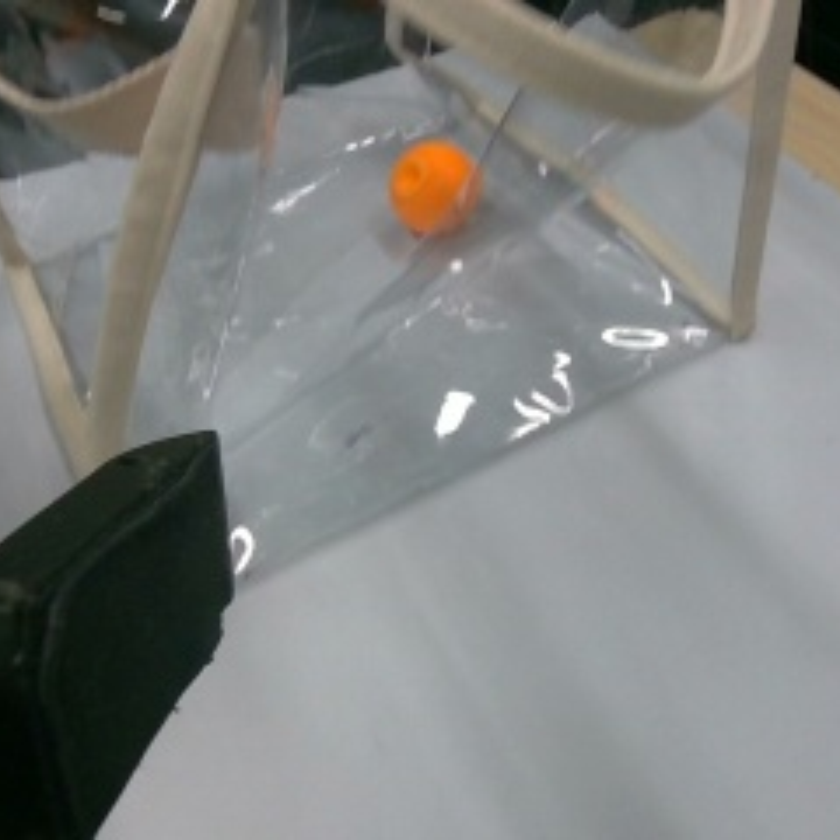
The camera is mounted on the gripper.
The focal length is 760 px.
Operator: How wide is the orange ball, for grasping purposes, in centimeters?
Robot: 4.3 centimeters
